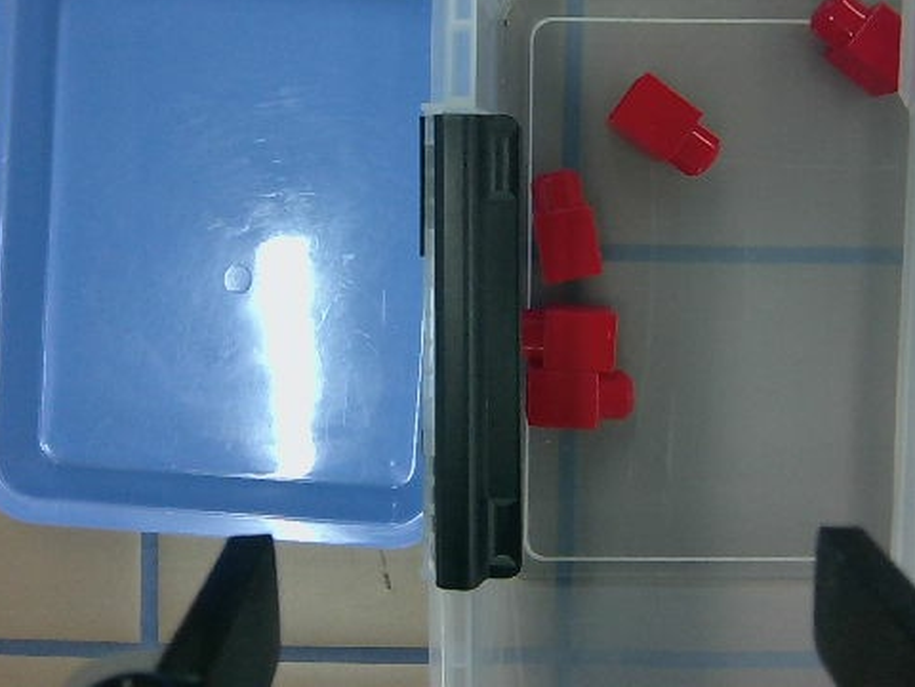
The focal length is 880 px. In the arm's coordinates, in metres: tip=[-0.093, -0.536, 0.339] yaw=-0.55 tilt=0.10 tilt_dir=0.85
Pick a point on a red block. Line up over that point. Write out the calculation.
Red block: pixel (654, 119)
Spot straight below the gripper: (502, 379)
Gap right in the image ≈ 0.088 m
Gap up in the image ≈ 0.109 m
Image right, in the arm's axes = (cos(yaw), sin(yaw)) = (cos(-0.55), sin(-0.55)) = (0.853, -0.523)
Image up, in the arm's axes = (-sin(yaw), cos(yaw)) = (0.523, 0.853)
Move = gap right × image right + gap up × image up = 0.088 × (0.853, -0.523) + 0.109 × (0.523, 0.853) = (0.132, 0.047) m
Target = tip + move = (-0.093, -0.536) + (0.132, 0.047) = (0.039, -0.489) m
Length of the move = √(0.132² + 0.047²) = 0.140 m
Lined up before moving (within 0.02 m)? 0.140 ≥ 0.02, so no
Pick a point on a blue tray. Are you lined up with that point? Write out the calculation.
Blue tray: pixel (197, 287)
Spot straight below the gripper: (502, 379)
Gap right in the image ≈ -0.165 m
Gap up in the image ≈ 0.026 m
Image right, in the arm's axes = (cos(yaw), sin(yaw)) = (cos(-0.55), sin(-0.55)) = (0.853, -0.523)
Image up, in the arm's axes = (-sin(yaw), cos(yaw)) = (0.523, 0.853)
Move = gap right × image right + gap up × image up = -0.165 × (0.853, -0.523) + 0.026 × (0.523, 0.853) = (-0.127, 0.108) m
Target = tip + move = (-0.093, -0.536) + (-0.127, 0.108) = (-0.220, -0.428) m
Length of the move = √((-0.127)² + 0.108²) = 0.167 m
Lined up (within 0.02 m)? 0.167 ≥ 0.02, so no
